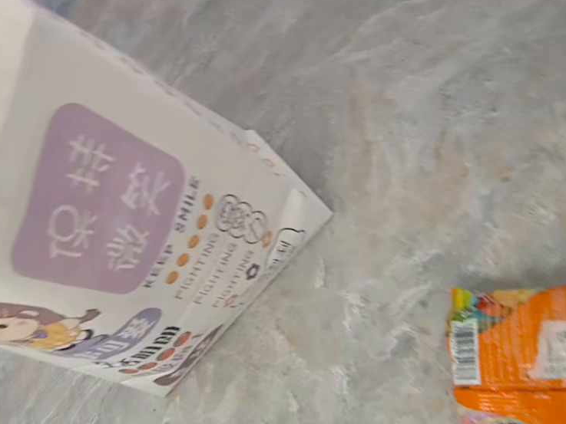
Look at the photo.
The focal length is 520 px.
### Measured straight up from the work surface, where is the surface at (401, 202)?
It's 0 centimeters up.

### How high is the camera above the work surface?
It's 37 centimeters up.

